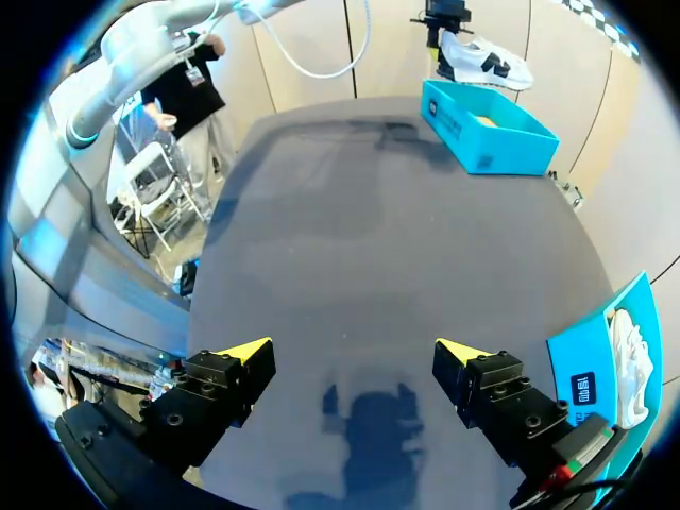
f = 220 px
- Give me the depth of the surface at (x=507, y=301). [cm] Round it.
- 31 cm
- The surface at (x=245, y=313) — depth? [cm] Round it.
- 34 cm
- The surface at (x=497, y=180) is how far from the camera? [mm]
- 455 mm
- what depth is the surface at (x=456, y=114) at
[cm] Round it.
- 43 cm
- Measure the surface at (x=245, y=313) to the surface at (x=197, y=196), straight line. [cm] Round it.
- 126 cm
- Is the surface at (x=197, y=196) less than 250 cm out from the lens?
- yes
